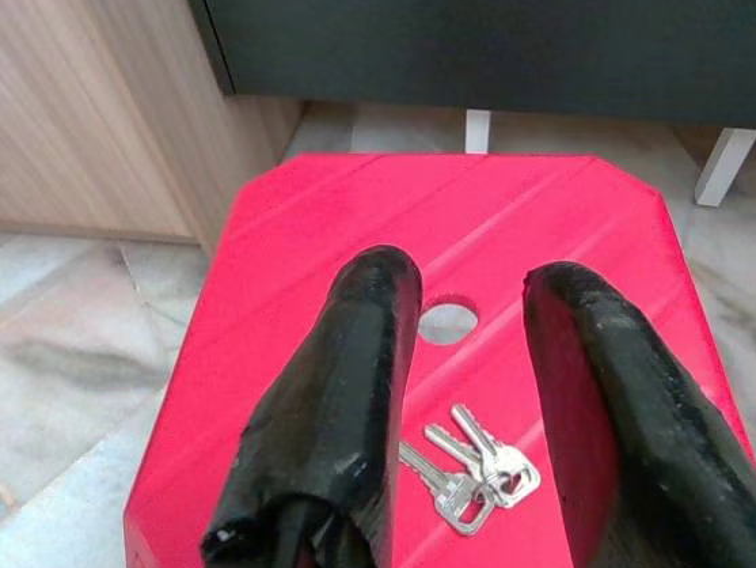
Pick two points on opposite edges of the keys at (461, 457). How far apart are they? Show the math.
Actual size: about 4.0 cm
Edge pixels: (438, 425), (499, 507)
Size in pixels = sqrt((499 - 438)^2 + (507 - 425)^2) = 102 px
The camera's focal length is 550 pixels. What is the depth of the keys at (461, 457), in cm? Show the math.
Depth = focal length * actual size / size in pixels = 550 * 4.0 / 102 = 21.6 cm
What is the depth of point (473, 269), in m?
0.291
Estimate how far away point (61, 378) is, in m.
0.748
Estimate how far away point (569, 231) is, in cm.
30.9
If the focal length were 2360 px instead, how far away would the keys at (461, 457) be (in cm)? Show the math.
Depth = focal length * actual size / size in pixels = 2360 * 4.0 / 102 = 92.5 cm
